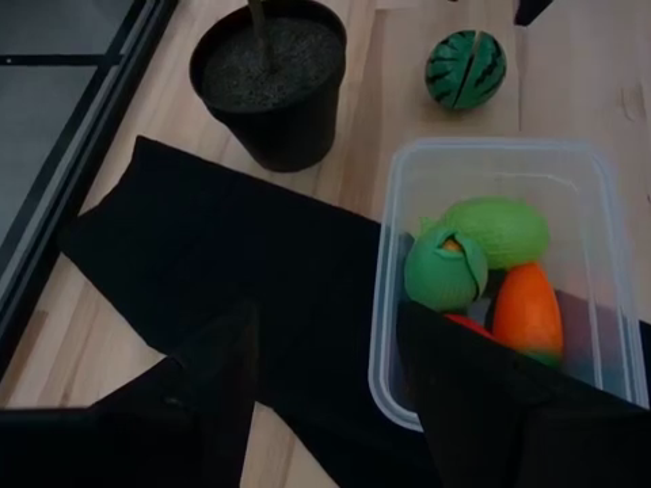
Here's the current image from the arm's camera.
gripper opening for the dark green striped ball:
6.3 centimetres
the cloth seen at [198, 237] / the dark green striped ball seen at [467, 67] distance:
26.3 centimetres
